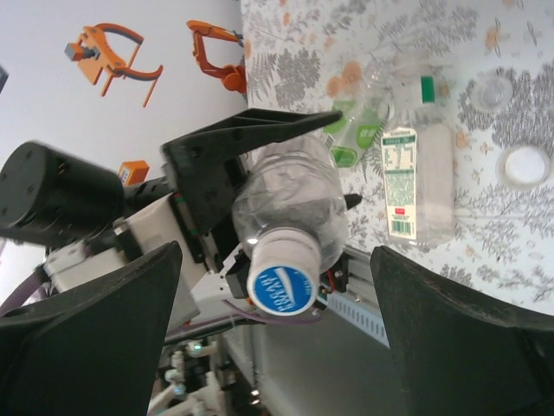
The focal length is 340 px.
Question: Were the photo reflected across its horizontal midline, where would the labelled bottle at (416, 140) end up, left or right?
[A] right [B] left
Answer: A

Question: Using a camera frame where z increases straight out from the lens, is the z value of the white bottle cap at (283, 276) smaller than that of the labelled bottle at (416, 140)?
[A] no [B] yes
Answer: B

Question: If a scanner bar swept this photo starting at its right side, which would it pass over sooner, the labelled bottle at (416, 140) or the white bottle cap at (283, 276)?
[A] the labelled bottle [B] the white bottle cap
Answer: A

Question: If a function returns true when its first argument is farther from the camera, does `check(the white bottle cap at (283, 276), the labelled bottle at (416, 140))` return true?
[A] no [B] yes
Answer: A

